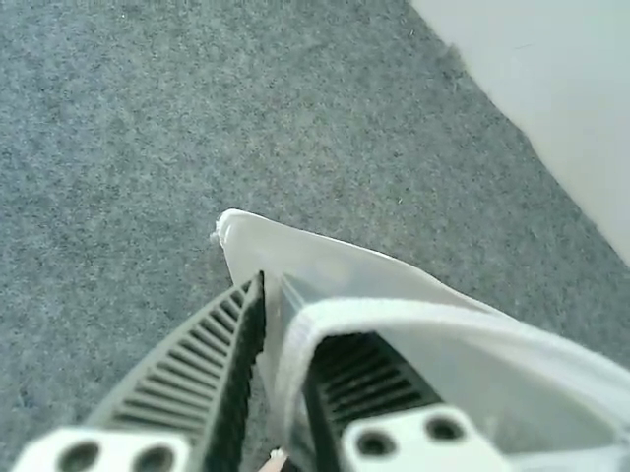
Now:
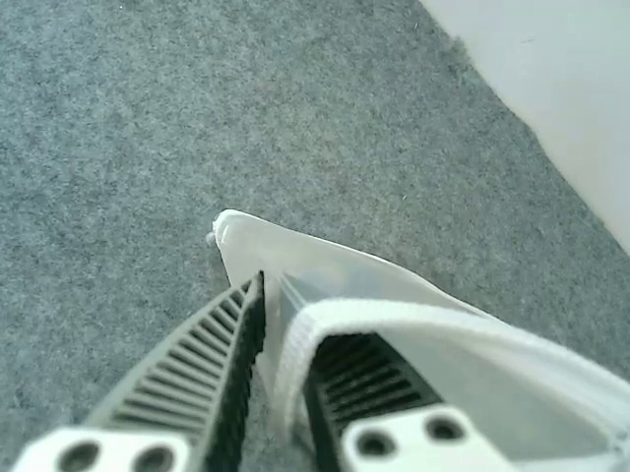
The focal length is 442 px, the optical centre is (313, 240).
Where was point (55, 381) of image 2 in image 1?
[58, 380]
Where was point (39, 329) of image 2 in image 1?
[43, 330]
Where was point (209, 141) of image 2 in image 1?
[208, 146]
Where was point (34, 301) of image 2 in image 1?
[38, 302]
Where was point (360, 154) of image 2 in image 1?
[357, 159]
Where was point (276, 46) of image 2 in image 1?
[274, 53]
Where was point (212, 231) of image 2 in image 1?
[215, 231]
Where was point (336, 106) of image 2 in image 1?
[333, 112]
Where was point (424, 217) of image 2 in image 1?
[420, 220]
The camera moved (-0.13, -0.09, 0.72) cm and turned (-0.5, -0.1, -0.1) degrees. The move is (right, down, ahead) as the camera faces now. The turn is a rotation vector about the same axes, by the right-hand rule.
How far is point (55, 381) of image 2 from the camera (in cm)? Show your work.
Same point in image 1: (58, 380)
Lens distortion: small
Without the rotation = (58, 380) rotated by (0.5, 0.1, 0.1) degrees = (59, 375)
Disparity in y = 375 - 381 = -6 px, too small to triangulate
Estimated depth ≈ 25.2 cm
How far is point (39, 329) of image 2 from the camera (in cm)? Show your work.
Same point in image 1: (43, 330)
Lens distortion: small
Without the rotation = (43, 330) rotated by (0.5, 0.1, 0.1) degrees = (44, 325)
Disparity in x = 44 - 39 = 5 px, too small to triangulate
Estimated depth ≈ 25.6 cm
